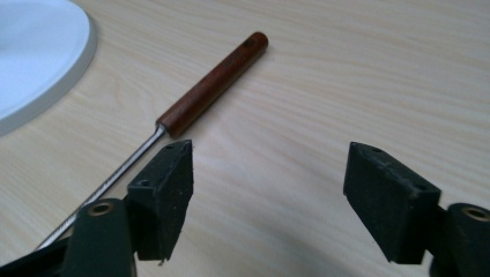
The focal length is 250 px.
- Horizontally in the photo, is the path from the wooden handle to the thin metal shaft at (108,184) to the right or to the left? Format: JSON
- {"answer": "left"}
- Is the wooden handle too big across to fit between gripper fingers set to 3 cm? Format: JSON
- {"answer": false}
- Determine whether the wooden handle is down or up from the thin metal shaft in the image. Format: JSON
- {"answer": "up"}
